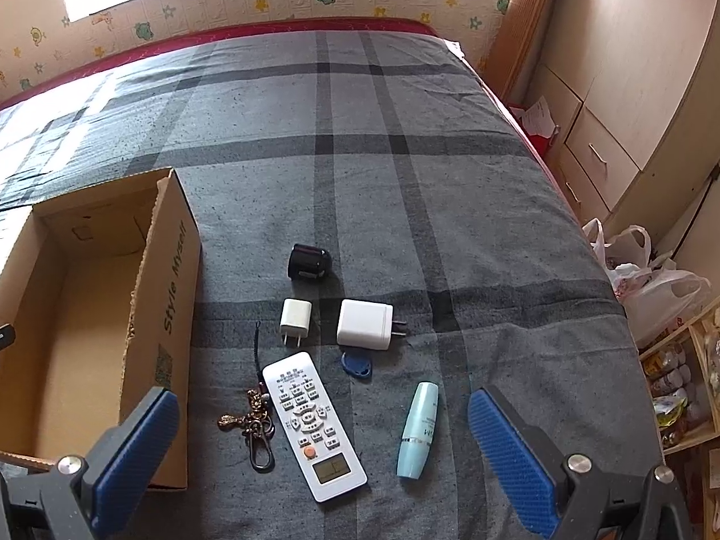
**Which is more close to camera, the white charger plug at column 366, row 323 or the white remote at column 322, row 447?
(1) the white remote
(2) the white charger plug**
1

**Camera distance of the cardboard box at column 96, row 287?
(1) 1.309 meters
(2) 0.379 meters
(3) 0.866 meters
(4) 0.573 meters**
2

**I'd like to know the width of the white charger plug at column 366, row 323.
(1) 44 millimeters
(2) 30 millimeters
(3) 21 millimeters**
1

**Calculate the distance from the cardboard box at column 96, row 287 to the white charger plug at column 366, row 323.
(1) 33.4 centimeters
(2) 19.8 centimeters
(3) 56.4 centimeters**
1

